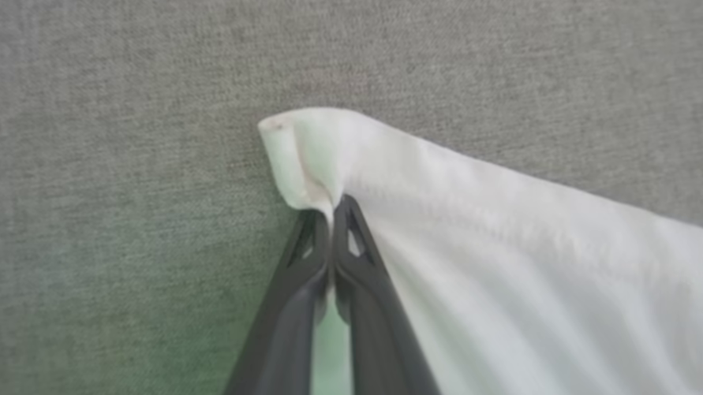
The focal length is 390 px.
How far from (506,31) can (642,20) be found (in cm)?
3.9

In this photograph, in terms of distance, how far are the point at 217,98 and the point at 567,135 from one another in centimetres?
8.7

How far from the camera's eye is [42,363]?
8.3 centimetres

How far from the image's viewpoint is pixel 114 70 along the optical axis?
0.08m

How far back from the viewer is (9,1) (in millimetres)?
79

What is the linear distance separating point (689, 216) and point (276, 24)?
0.12 metres

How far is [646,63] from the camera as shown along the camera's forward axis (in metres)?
0.10

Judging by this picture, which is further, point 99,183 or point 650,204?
point 650,204

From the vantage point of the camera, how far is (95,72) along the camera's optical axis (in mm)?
82

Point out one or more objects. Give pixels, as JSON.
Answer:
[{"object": "white sleeve", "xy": [523, 304]}]

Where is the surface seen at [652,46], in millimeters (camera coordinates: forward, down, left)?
(104, -40, -79)

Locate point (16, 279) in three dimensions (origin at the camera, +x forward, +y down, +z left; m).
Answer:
(0.081, 0.019, 0.077)

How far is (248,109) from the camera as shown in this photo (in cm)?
8.8

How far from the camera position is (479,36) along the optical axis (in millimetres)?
96

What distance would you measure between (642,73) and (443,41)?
2.15 inches

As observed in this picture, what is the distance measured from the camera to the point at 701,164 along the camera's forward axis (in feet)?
0.35

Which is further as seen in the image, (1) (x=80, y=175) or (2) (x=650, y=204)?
(2) (x=650, y=204)
